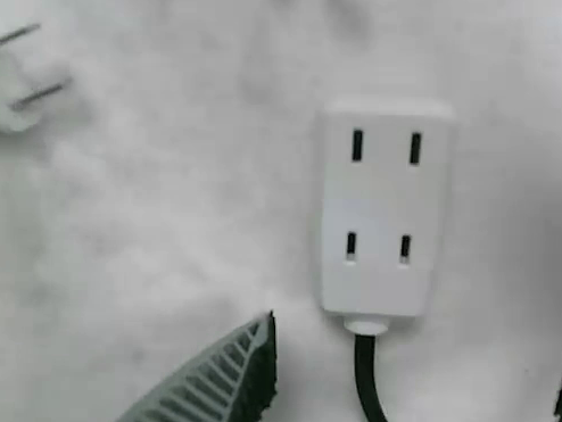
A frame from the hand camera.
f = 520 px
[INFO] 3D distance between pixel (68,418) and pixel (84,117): 8.6cm.
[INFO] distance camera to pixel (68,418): 14.8cm.
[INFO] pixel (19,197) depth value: 12.7cm.
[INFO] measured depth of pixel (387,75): 11.3cm.
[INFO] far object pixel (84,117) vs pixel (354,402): Pixel (354,402).
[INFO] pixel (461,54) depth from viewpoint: 11.1cm.
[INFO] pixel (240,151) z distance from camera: 12.0cm.
